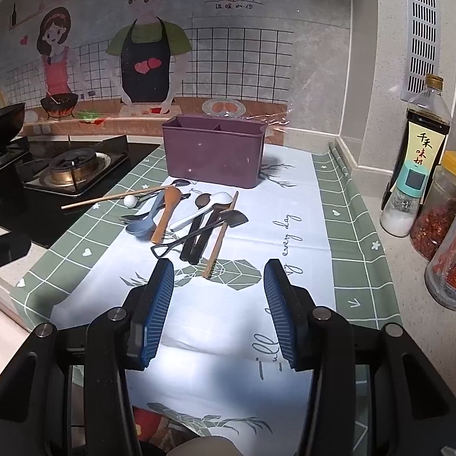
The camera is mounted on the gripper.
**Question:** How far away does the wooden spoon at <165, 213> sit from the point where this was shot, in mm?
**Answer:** Around 389 millimetres.

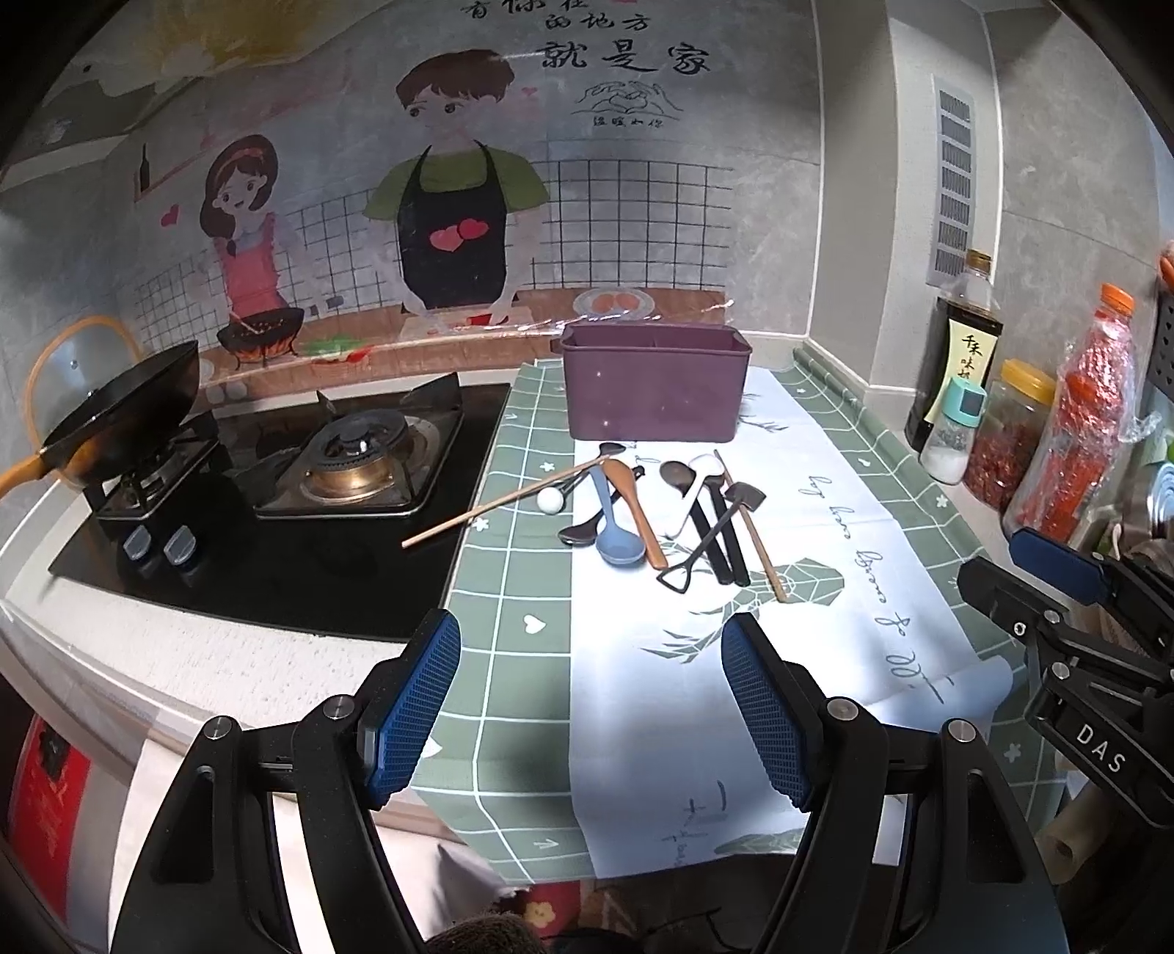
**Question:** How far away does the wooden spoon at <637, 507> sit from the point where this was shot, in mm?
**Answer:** Around 377 millimetres.

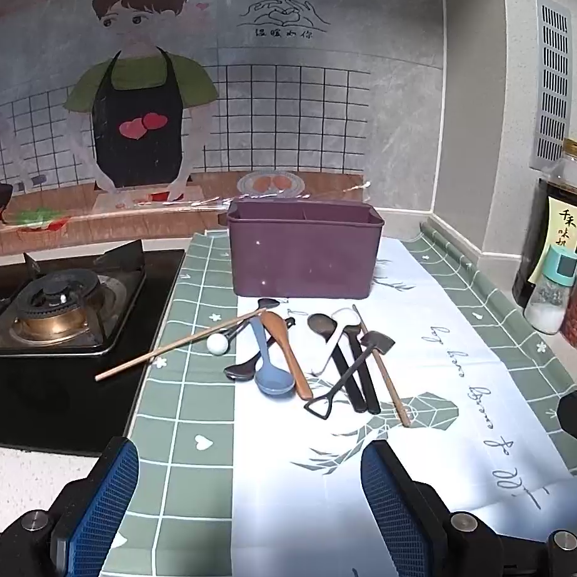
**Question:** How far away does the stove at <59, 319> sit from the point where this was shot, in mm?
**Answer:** Around 418 millimetres.

